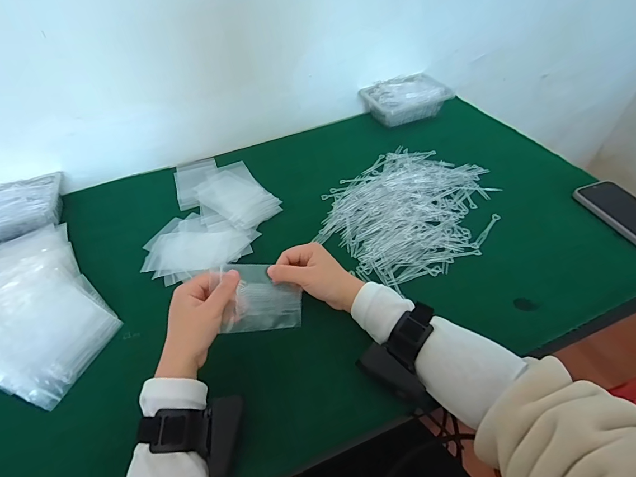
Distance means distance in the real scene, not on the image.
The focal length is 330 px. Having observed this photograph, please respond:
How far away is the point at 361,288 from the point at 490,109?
0.878 meters

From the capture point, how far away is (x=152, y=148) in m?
0.889

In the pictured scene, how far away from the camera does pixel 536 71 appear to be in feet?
3.022

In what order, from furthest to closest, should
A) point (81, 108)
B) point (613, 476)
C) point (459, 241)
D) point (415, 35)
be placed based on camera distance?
point (415, 35), point (81, 108), point (459, 241), point (613, 476)

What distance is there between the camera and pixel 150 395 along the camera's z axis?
0.321 metres

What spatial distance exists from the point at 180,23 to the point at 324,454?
0.904 m

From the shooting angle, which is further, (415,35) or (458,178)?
(415,35)

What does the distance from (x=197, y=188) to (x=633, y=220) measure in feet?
2.360

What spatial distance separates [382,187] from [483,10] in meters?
0.629

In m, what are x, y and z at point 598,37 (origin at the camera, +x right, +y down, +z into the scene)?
(0.703, -0.504, 0.854)

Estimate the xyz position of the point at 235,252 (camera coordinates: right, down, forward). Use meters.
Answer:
(-0.131, 0.022, 0.525)

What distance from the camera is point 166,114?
32.58 inches

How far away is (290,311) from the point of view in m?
0.434

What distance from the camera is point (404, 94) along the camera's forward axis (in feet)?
2.360

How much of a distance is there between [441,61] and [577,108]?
48.4 centimetres

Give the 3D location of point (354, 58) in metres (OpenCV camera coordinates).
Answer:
(0.108, -0.529, 0.981)

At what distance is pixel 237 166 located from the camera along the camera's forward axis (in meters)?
0.685

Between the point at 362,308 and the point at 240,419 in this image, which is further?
the point at 240,419

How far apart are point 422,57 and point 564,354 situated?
41.95 inches

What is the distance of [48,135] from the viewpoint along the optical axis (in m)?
0.848

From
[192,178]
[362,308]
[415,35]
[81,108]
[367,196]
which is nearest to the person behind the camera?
[362,308]

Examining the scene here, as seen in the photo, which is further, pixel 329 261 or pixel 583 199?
pixel 583 199

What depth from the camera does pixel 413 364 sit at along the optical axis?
373 millimetres
